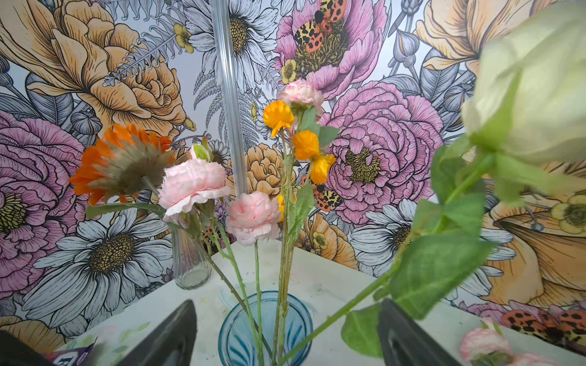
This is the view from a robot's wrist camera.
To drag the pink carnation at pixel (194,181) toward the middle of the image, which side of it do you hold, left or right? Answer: right
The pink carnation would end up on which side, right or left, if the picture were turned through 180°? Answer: right
